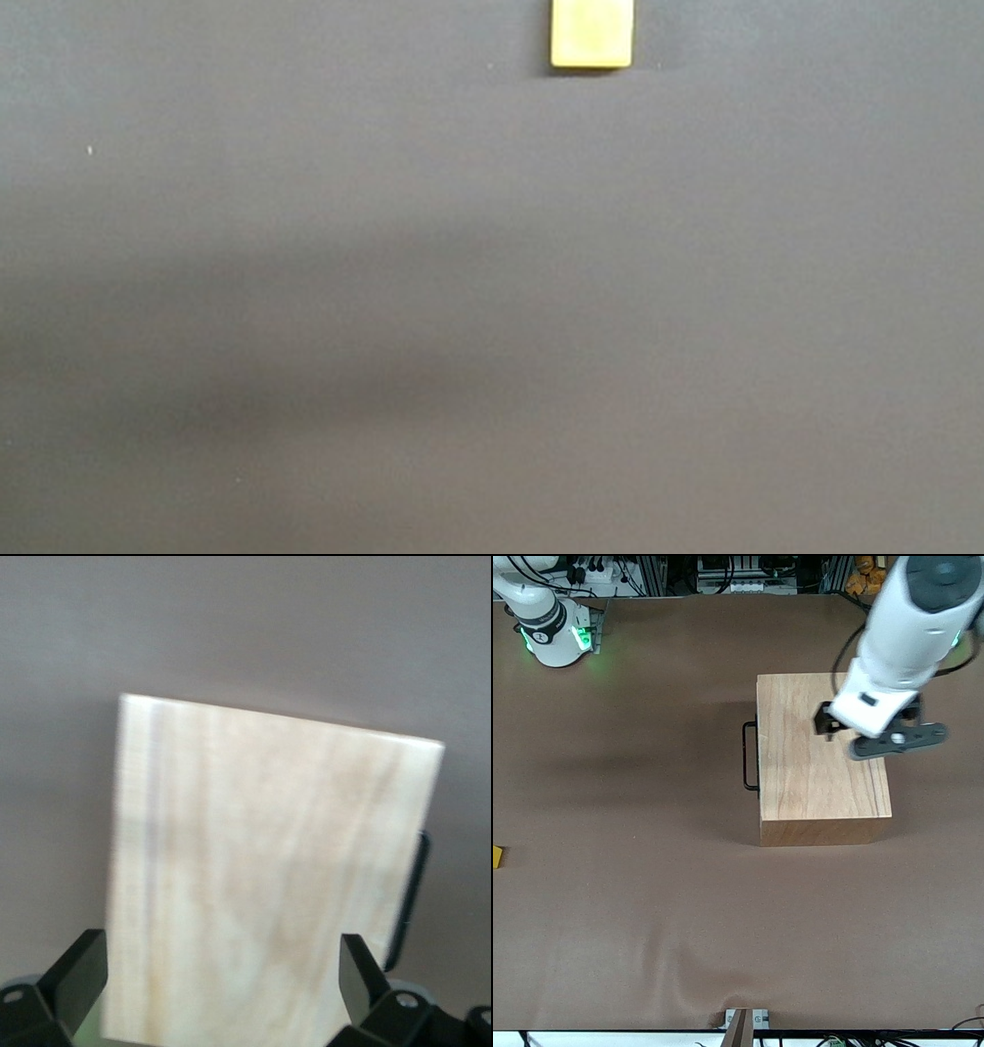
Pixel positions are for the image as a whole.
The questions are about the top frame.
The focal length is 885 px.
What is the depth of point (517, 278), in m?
0.63
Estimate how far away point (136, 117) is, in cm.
61.2
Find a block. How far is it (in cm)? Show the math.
Position in the image: (592, 25)
Opposite edges: (549, 27), (633, 27)
Size in the image = 633 - 549 = 84 px
Real size ≈ 5.2 cm
Depth = focal length × real size / size in the image = 885 × 5.2 / 84 = 54.8 cm
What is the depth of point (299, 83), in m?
0.60
